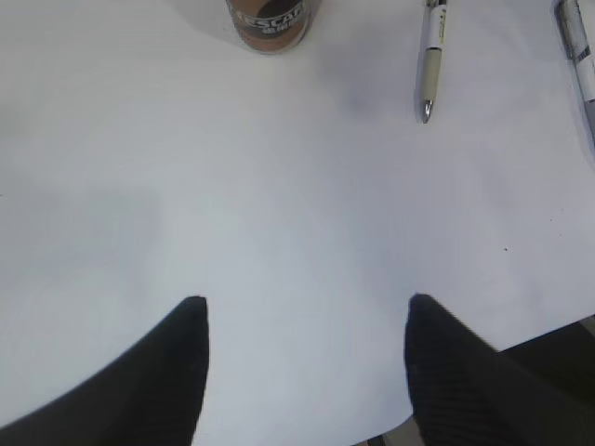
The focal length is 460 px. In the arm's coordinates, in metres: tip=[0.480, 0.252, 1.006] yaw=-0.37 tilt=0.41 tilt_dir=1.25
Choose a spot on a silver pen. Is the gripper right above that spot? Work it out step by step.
Silver pen: at (432, 58)
Going straight down, the gripper lands at: (308, 261)
Gap right in the image ≈ 0.092 m
Gap up in the image ≈ 0.154 m
Image right, in the arm's axes = (cos(yaw), sin(yaw)) = (cos(-0.37), sin(-0.37)) = (0.932, -0.362)
Image up, in the arm's axes = (-sin(yaw), cos(yaw)) = (0.362, 0.932)
Move = gap right · image right + gap up · image up = 0.092 · (0.932, -0.362) + 0.154 · (0.362, 0.932) = (0.141, 0.110) m
New position = tip + move = (0.480, 0.252) + (0.141, 0.110) = (0.621, 0.362) m
Distance to move = √(0.141² + 0.110²) = 0.179 m
Lined up (within 0.02 m)? 0.179 ≥ 0.02, so no
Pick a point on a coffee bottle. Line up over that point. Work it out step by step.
Coffee bottle: at (271, 25)
Going straight down, the gripper lands at: (308, 261)
Gap right in the image ≈ -0.024 m
Gap up in the image ≈ 0.157 m
Image right, in the arm's axes = (cos(yaw), sin(yaw)) = (cos(-0.37), sin(-0.37)) = (0.932, -0.362)
Image up, in the arm's axes = (-sin(yaw), cos(yaw)) = (0.362, 0.932)
Move = gap right · image right + gap up · image up = -0.024 · (0.932, -0.362) + 0.157 · (0.362, 0.932) = (0.034, 0.155) m
New position = tip + move = (0.480, 0.252) + (0.034, 0.155) = (0.514, 0.407) m
Distance to move = √(0.034² + 0.155²) = 0.159 m
Already lined up (within 0.02 m)? 0.159 ≥ 0.02, so no
